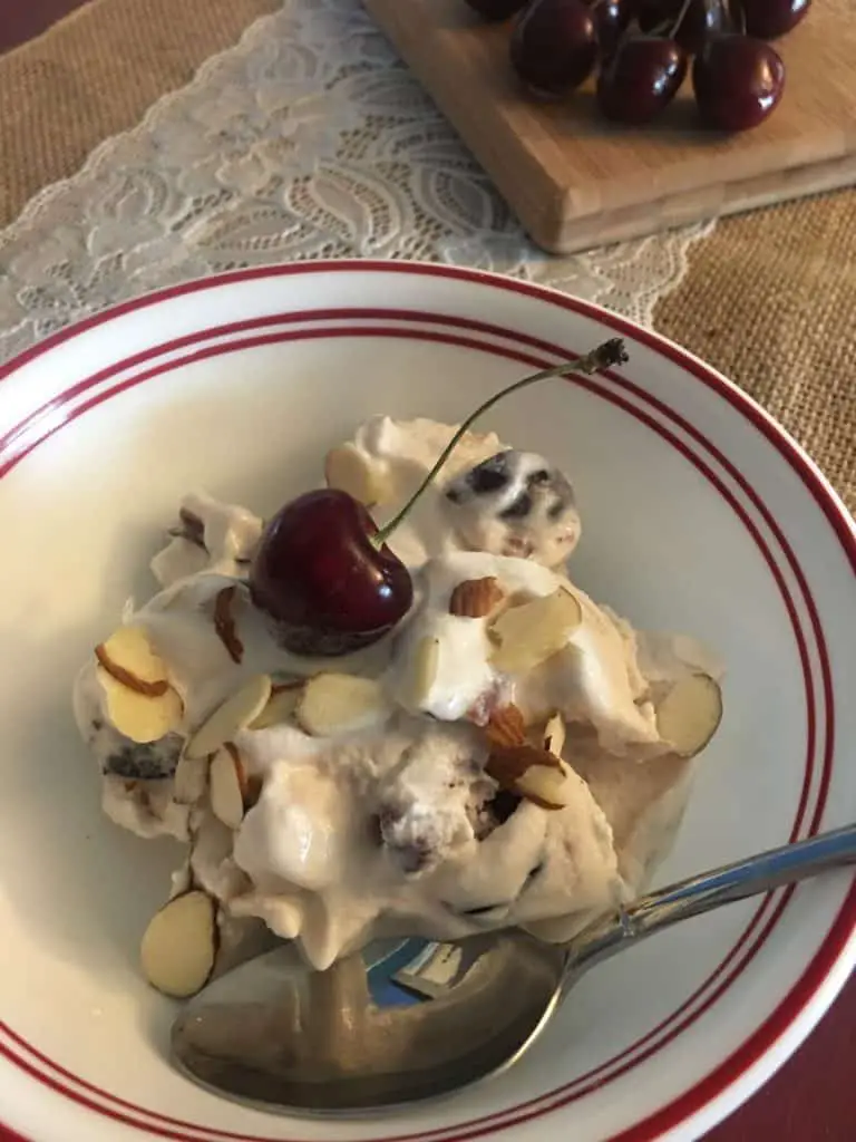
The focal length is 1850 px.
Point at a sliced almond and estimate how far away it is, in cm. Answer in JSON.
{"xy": [181, 945], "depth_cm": 28.2}
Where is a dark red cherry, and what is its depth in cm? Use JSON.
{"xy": [351, 557], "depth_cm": 28.4}
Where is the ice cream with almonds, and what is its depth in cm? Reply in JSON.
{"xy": [394, 727], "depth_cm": 28.2}
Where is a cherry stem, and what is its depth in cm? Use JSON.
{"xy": [567, 367], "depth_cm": 29.8}
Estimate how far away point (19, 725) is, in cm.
30.7
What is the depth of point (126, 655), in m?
0.291
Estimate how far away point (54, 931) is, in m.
0.285
